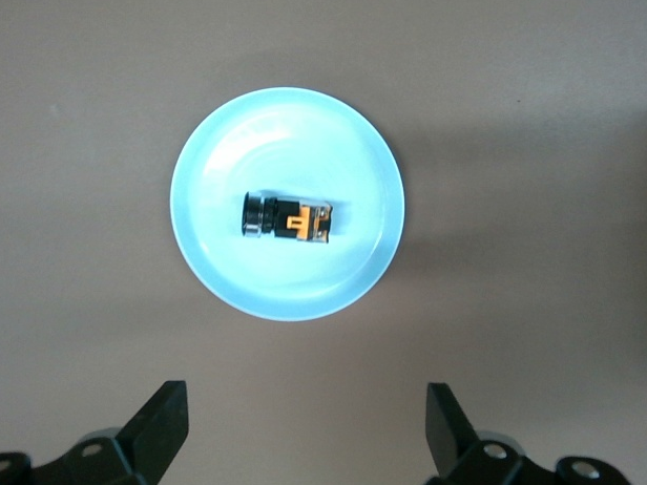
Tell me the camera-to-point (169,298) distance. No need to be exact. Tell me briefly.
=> 36 centimetres or so.
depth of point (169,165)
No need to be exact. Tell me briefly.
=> Maybe 34 centimetres.
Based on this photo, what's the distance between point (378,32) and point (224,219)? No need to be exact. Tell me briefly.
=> Roughly 19 centimetres.
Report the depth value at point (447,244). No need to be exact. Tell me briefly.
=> I'd say 35 centimetres.
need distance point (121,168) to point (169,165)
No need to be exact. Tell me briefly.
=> Just about 4 centimetres.
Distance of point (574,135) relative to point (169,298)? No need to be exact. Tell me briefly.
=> I'd say 37 centimetres.
